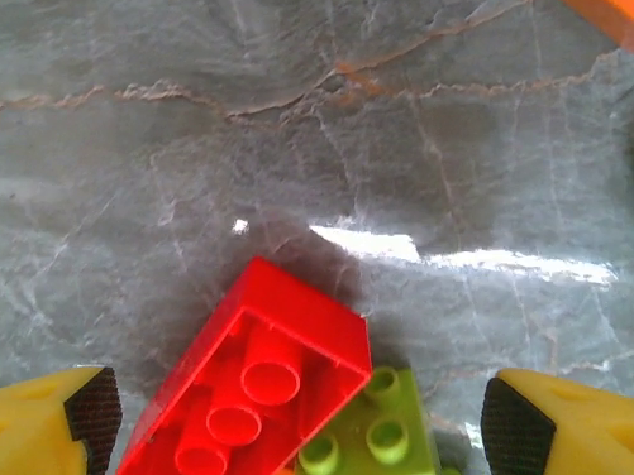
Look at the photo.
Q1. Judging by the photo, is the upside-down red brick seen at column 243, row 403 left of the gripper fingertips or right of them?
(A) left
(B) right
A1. A

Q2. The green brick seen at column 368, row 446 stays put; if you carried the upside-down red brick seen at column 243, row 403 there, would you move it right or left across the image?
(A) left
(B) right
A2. B

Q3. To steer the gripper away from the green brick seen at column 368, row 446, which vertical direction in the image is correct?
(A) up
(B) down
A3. A

